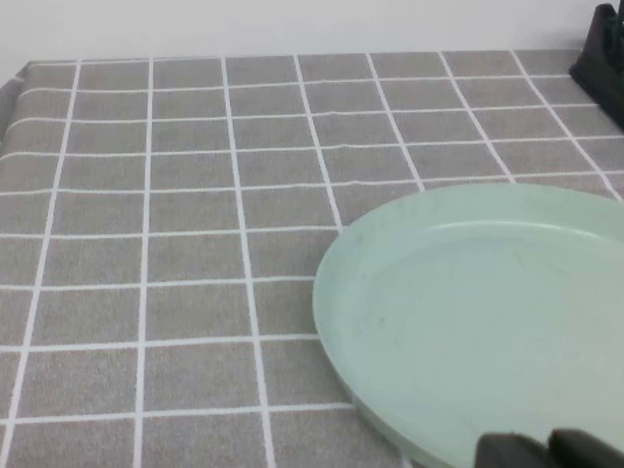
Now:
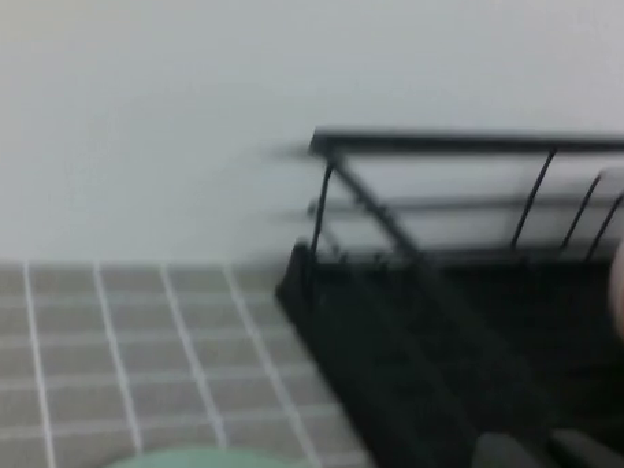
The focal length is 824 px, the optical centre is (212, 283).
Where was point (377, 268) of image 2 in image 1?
out of view
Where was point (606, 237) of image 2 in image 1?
out of view
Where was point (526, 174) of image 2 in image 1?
out of view
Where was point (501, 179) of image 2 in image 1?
out of view
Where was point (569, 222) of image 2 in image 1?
out of view
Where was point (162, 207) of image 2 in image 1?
out of view
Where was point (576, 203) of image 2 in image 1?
out of view
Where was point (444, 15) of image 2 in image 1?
out of view
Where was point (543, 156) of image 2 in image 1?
out of view
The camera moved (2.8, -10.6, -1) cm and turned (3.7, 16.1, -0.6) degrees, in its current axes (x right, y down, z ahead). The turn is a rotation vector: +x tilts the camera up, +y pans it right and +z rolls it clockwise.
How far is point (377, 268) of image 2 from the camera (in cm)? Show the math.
In image 1: out of view, so can't triangulate
Depth: about 61.8 cm
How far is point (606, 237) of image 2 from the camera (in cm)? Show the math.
In image 1: out of view, so can't triangulate
Depth: about 69.0 cm
